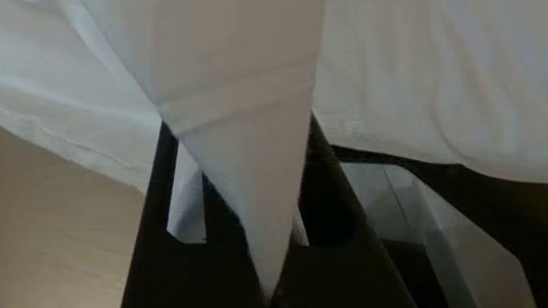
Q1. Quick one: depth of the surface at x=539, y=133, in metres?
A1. That's 0.307 metres.

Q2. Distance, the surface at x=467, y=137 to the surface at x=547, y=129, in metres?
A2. roughly 0.038 metres

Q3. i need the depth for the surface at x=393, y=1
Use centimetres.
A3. Looks like 31.7 centimetres.

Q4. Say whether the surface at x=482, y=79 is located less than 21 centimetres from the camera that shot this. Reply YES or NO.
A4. NO

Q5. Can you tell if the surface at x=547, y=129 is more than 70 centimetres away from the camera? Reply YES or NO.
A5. NO

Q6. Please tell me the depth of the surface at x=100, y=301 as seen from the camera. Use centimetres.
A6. It's 147.3 centimetres away.

